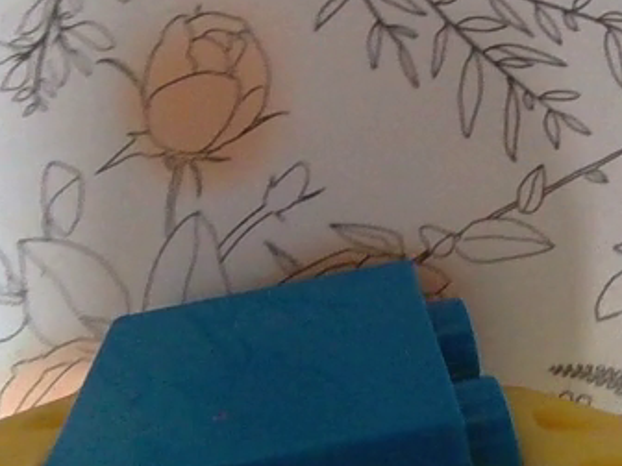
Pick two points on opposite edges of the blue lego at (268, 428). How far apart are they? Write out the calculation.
Real size ≈ 4.6 cm
Opposite edges: (63, 428), (511, 428)
Size in the image = 511 − 63 = 448 px
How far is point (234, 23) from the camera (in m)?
0.090
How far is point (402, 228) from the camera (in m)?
0.094
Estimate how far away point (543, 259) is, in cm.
9.3
